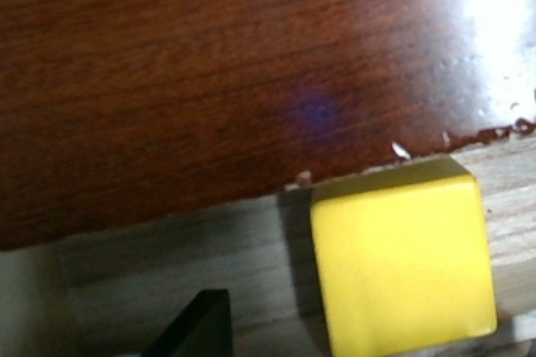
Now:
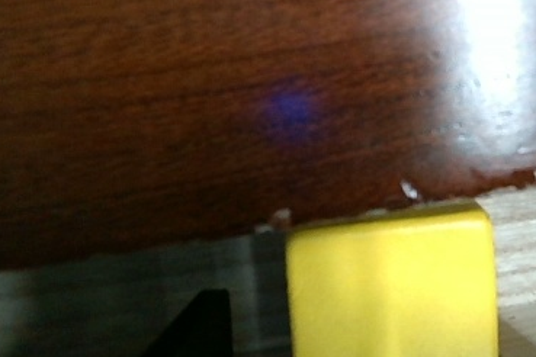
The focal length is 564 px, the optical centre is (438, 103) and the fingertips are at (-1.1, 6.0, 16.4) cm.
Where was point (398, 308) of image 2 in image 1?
[404, 260]
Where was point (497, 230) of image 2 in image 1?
[493, 197]
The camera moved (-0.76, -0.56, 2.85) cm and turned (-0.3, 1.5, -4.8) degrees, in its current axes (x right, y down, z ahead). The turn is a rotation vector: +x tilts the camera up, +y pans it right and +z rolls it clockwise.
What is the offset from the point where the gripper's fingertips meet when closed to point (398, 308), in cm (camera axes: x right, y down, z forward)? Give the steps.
Match in image 1: (404, 260)
Lens distortion: small
Corrected for the turn = (404, 260) rotated by (0.3, -1.5, 4.8) degrees = (376, 253)
Disparity in y = 253 − 308 = -55 px
Pixels from centre = 253 − 103 = 150 px
Depth = (focal length × move down − pixels from centre × move ahead) ÷ disparity = (564 × (-0.56) − 150 × 2.85) ÷ (-55) = (-315.84 − 427.5) ÷ (-55) = -743.34 ÷ (-55) = 13.5 cm
Right of the camera = (x − centre x) × depth ÷ focal length = (398 − 438) × 13.5 ÷ 564 = -1.0 cm
Down from the camera = (y − centre y) × depth ÷ focal length = (308 − 103) × 13.5 ÷ 564 = 4.9 cm
Offset = (right, down, depth) − fingertips = (-1.0, 4.9, 13.5) − (-1.1, 6.0, 16.4) = (0.1, -1.1, -2.9) cm
Would the fingertips close on that exact spot? maybe
